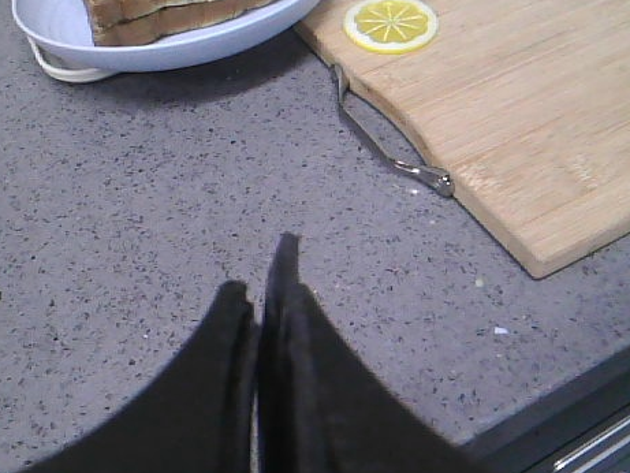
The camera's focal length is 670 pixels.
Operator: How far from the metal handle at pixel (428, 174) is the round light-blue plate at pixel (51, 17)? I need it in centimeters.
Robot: 27.0 cm
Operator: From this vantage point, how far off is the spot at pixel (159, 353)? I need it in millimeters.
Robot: 298 mm
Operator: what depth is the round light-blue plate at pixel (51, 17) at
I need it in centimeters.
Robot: 42.7 cm
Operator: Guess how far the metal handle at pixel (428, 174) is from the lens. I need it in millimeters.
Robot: 355 mm
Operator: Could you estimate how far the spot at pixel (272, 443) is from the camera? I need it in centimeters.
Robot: 9.9 cm
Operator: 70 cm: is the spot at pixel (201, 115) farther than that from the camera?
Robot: nope
